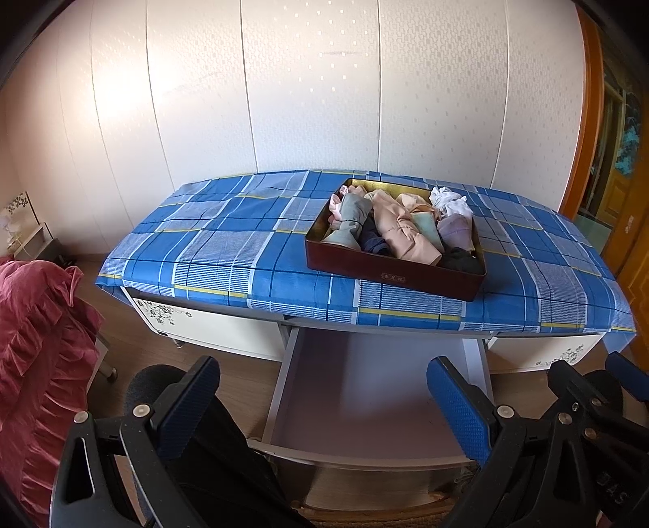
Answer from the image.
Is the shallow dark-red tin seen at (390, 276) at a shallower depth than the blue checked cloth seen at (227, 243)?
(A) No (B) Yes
B
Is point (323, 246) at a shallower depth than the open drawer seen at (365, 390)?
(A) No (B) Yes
B
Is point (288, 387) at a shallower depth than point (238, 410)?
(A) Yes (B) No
A
